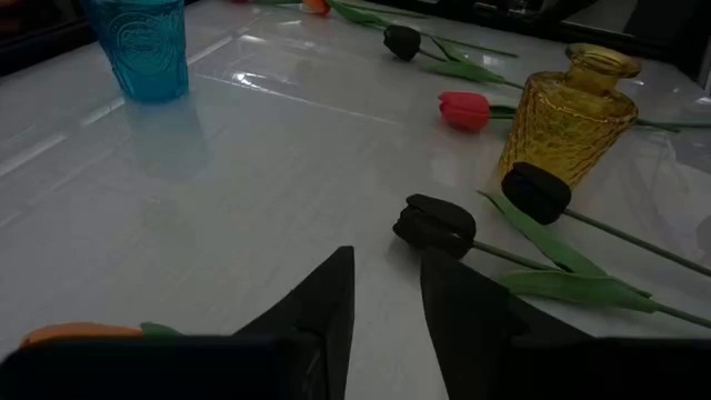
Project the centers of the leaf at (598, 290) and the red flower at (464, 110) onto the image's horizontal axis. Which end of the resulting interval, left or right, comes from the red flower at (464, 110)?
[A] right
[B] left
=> B
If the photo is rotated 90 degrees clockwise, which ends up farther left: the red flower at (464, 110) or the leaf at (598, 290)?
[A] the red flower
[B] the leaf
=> B
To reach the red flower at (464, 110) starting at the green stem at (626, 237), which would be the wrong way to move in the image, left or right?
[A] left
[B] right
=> B
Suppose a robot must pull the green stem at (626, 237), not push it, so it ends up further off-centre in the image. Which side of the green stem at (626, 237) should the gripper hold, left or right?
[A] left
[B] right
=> B
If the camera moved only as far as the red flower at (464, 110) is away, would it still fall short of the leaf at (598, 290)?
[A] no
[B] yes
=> A
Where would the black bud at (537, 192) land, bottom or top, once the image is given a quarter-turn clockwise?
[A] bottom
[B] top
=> A
